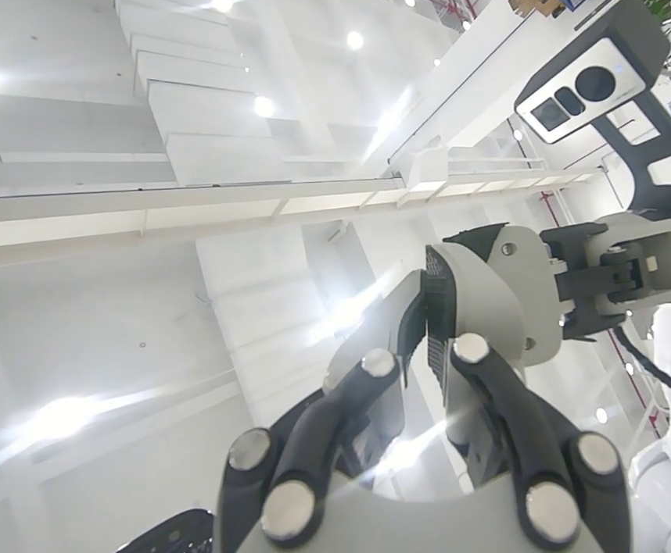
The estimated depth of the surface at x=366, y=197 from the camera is 6.10 m.
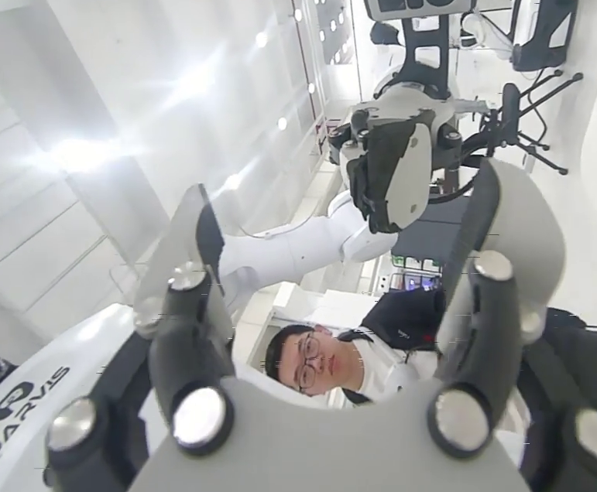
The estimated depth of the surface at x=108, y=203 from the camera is 4.31 m.
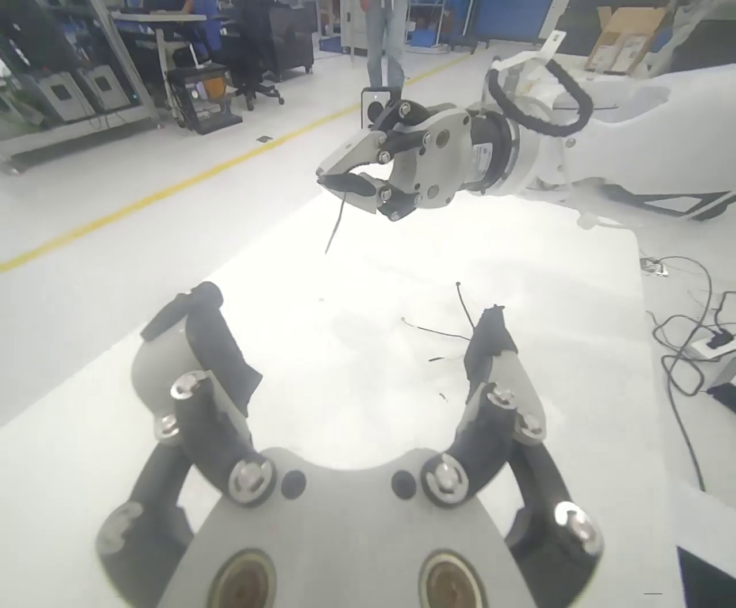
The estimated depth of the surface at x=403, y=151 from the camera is 0.20 m.
